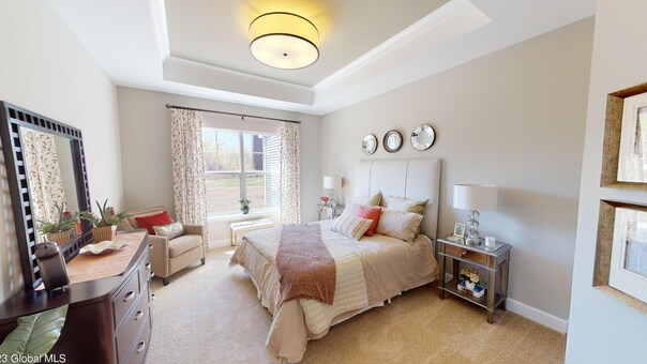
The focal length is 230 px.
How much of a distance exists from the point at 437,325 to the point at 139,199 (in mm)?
4072

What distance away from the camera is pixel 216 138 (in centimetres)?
407

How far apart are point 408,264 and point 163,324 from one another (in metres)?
2.44

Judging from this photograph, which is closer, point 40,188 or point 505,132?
point 40,188

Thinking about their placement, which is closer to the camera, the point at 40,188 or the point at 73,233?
the point at 40,188

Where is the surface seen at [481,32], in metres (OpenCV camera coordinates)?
(1.36, -1.29, 2.05)

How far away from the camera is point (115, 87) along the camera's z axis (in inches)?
121

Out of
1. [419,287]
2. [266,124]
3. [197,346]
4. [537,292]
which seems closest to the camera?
[197,346]

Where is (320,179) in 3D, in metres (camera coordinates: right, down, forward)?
(-0.07, -0.06, 5.06)

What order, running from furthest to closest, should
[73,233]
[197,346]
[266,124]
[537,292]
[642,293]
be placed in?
[266,124] > [537,292] > [197,346] > [73,233] > [642,293]

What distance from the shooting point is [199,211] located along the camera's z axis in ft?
12.3

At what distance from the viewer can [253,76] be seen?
3.46 m

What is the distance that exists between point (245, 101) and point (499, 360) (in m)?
4.28

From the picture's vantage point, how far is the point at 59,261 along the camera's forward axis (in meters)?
1.11

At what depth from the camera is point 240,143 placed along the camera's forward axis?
428cm

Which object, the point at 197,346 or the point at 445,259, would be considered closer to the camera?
the point at 197,346

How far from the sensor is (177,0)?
189 centimetres

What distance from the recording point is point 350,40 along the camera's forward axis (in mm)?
2540

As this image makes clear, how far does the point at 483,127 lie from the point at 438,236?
133 cm

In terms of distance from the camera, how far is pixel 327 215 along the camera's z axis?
14.8ft

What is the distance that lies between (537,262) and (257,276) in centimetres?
267

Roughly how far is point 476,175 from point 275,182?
11.2ft

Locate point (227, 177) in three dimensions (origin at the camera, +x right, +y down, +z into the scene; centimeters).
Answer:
(-177, -9, 424)
